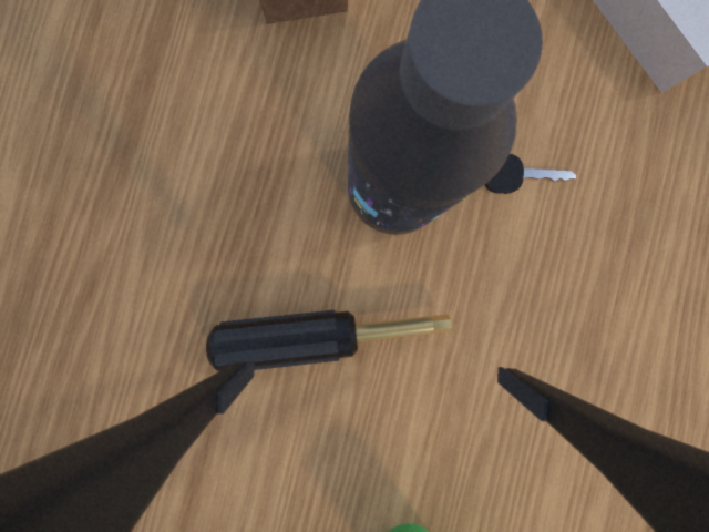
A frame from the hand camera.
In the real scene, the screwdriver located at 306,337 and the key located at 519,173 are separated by 149 mm, point to point.
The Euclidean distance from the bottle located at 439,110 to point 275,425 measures 180 mm.
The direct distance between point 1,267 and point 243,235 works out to 133 mm.
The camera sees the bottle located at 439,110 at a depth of 85 mm.
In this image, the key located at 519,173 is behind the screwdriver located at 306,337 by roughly 28 mm.
